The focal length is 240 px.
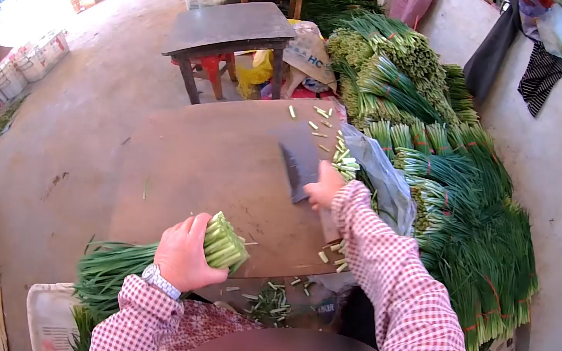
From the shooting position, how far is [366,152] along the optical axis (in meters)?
0.772

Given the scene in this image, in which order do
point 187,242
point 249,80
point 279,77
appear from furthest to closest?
point 249,80 → point 279,77 → point 187,242

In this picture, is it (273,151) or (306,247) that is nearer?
(306,247)

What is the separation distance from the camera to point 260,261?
433mm

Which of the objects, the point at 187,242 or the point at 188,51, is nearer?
the point at 187,242

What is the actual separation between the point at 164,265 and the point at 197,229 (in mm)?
72

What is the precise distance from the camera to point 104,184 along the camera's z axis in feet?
2.901

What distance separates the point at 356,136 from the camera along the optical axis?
79.3cm

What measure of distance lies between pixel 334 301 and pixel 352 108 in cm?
83.7

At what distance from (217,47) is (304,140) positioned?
0.599m

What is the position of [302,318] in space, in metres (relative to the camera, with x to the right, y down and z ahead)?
(0.084, 0.493, 0.714)

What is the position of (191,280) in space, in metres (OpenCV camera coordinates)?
(-0.123, 0.144, 0.287)

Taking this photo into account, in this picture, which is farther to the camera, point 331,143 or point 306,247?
point 331,143

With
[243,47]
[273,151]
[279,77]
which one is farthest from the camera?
[279,77]

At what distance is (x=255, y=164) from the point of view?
545 millimetres

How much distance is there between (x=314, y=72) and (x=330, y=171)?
0.953 meters

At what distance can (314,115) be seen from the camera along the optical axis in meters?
0.635

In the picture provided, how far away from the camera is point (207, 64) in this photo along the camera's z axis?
97.5 cm

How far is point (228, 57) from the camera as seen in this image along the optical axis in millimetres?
1157

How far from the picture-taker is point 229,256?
0.327 m

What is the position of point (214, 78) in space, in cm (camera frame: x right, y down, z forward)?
(-32.8, -49.7, 109.5)

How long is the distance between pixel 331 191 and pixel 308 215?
3.78 inches

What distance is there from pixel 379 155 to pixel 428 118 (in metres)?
0.510
